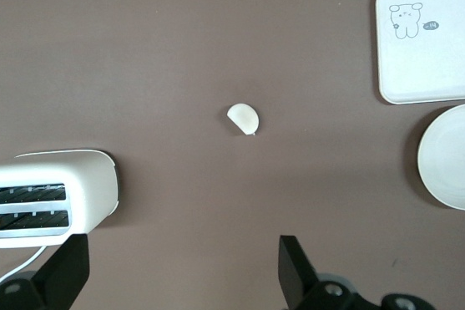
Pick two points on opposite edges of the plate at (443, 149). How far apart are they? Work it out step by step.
Real size ≈ 16.9 cm
Opposite edges: (442, 114), (442, 202)
Size in pixels = 202 - 114 = 88 px
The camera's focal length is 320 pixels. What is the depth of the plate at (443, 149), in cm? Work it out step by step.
Distance = focal length * real size / size in pixels = 320 * 16.9 / 88 = 61.5 cm
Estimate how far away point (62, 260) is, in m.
0.124
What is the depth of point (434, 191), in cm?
61.1
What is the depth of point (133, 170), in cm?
64.5
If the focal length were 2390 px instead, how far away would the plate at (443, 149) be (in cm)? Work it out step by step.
Distance = focal length * real size / size in pixels = 2390 * 16.9 / 88 = 459.0 cm
